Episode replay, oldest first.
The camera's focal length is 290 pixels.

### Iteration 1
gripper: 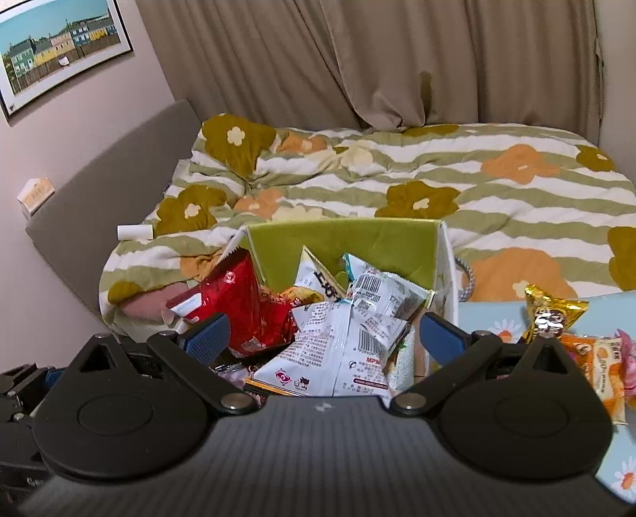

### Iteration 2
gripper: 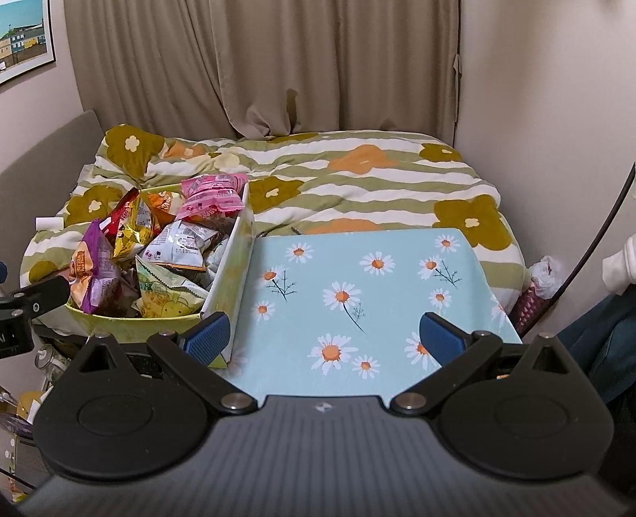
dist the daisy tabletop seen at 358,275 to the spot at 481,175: 1118 mm.
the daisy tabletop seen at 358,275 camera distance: 499 mm.
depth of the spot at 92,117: 1232 mm.
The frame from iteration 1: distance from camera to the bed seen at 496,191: 727 mm.
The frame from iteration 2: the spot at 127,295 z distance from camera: 370 mm.
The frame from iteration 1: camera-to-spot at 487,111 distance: 1131 mm.
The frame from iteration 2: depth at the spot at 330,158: 1206 mm.
